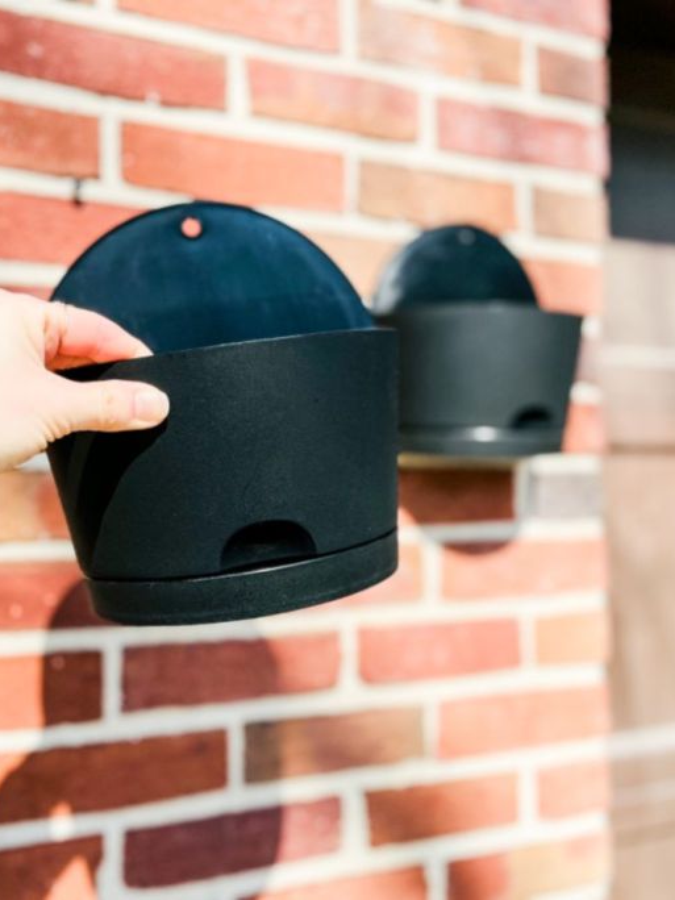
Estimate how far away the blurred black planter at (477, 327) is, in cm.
95.3
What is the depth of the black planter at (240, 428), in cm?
62.4
